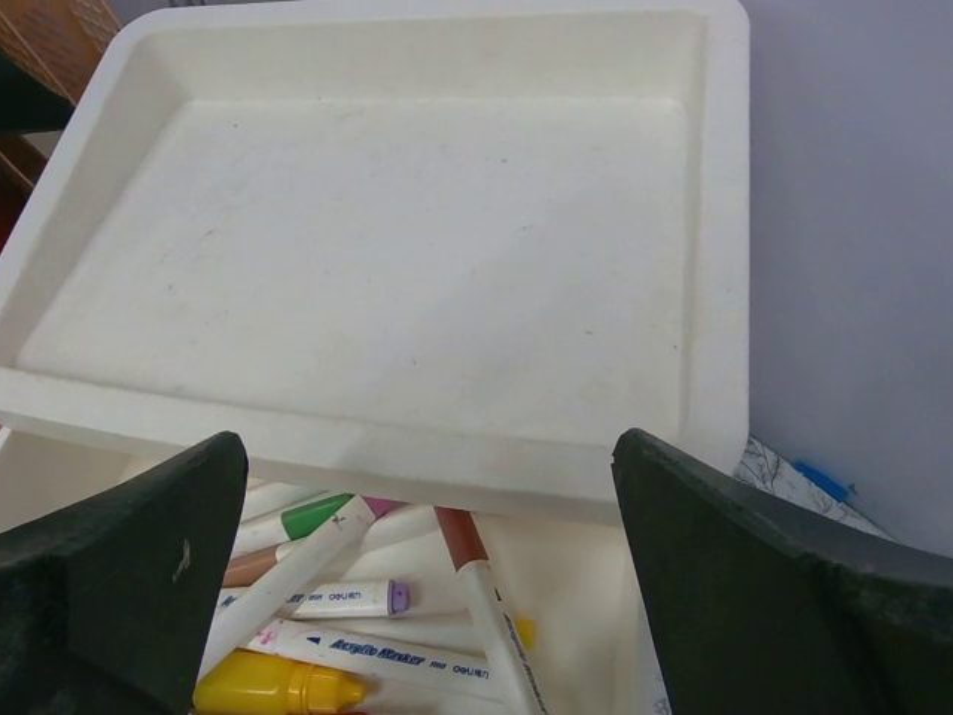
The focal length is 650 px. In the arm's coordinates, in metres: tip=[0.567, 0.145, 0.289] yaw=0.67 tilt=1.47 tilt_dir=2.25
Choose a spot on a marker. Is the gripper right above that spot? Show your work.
Marker: at (489, 611)
Spot straight below the gripper: (453, 514)
Offset right in the image ≈ 0.005 m
Offset up in the image ≈ -0.016 m
Image right, in the arm's axes = (cos(yaw), sin(yaw)) = (cos(0.67), sin(0.67)) = (0.784, 0.621)
Image up, in the arm's axes = (-sin(yaw), cos(yaw)) = (-0.621, 0.784)
Move = offset right · image right + offset up · image up = 0.005 · (0.784, 0.621) + (-0.016) · (-0.621, 0.784) = (0.014, -0.009) m
New position = tip + move = (0.567, 0.145) + (0.014, -0.009) = (0.581, 0.136) m
Distance to move = √(0.014² + (-0.009)²) = 0.017 m
Lined up (within 0.02 m)? 0.017 < 0.02, so yes
